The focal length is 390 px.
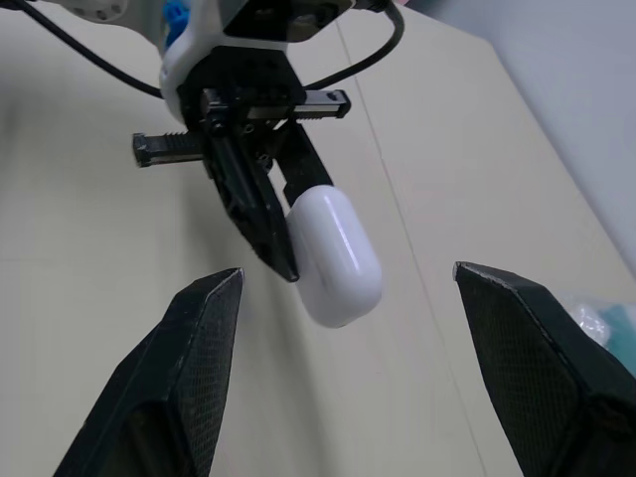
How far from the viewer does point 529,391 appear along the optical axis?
0.225 feet

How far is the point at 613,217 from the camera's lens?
539 millimetres

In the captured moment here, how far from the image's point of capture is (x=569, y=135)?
0.594 metres

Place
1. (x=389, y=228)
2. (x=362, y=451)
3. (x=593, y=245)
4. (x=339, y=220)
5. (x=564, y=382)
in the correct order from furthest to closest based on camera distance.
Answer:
(x=593, y=245) → (x=389, y=228) → (x=362, y=451) → (x=339, y=220) → (x=564, y=382)

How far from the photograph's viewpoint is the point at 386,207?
0.387m

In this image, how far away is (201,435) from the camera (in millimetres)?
68

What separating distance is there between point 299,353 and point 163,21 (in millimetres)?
211

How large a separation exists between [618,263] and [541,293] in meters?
0.617

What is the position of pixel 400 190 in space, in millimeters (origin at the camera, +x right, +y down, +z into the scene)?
(86, -54, 410)

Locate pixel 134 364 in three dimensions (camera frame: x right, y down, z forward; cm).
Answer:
(-3.0, 2.0, 6.3)

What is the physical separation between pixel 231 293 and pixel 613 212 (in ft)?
2.054

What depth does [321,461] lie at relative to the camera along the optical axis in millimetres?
242

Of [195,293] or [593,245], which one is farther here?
[593,245]

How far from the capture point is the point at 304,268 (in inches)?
5.90

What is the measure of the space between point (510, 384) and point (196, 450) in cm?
5.9

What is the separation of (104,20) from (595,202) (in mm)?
631

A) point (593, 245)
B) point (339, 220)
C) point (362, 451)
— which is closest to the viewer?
point (339, 220)

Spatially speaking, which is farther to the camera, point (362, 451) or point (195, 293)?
point (362, 451)

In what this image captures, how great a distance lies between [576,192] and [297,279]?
62.3 centimetres

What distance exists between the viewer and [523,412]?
0.071 meters

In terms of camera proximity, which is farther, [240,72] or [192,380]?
[240,72]

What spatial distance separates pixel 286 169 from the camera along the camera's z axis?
19.3 centimetres

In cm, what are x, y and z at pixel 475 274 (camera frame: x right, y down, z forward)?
(3.6, 0.8, 9.0)
